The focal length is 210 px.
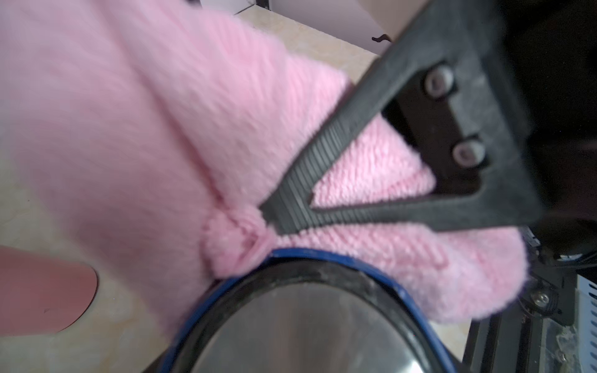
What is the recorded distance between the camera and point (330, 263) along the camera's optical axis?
60 millimetres

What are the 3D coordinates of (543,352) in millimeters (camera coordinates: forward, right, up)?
(224, 260, -175)

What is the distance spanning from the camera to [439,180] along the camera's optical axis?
0.06 m

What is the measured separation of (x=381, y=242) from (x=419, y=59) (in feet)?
0.15

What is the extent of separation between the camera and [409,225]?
0.186 feet

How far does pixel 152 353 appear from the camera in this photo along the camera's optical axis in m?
0.21

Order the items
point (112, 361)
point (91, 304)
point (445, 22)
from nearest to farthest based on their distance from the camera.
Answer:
point (445, 22), point (112, 361), point (91, 304)

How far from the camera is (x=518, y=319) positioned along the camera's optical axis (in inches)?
9.44

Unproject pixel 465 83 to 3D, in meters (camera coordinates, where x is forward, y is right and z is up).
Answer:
(0.054, 0.042, 0.023)

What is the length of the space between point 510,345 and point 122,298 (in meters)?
0.43

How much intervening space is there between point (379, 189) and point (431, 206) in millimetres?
14

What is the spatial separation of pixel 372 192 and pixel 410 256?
1.9 cm

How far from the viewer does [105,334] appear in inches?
8.67

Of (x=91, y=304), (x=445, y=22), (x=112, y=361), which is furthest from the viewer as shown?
(x=91, y=304)

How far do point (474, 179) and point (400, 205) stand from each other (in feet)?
0.07

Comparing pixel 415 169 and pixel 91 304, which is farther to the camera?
pixel 91 304

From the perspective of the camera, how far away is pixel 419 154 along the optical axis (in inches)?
2.46

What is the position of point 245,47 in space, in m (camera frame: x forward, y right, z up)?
(0.046, -0.012, 0.027)

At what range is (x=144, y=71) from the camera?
4.3cm

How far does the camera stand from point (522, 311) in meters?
0.24

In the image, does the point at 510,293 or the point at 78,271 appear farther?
the point at 78,271

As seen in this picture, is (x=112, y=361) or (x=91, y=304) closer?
(x=112, y=361)
